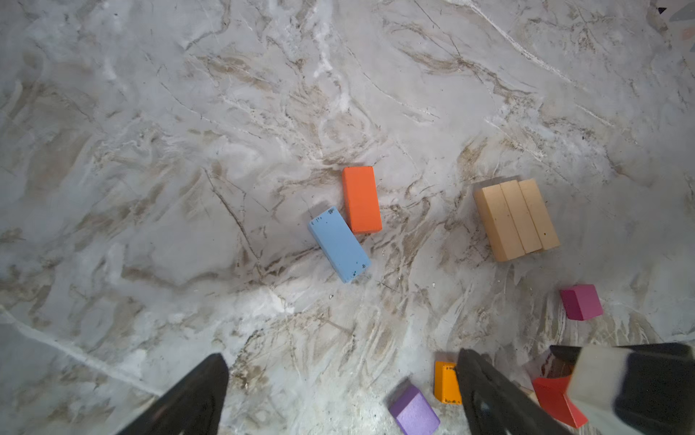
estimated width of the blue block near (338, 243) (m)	0.03
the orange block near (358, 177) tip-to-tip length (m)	0.06
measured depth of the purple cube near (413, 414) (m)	0.20
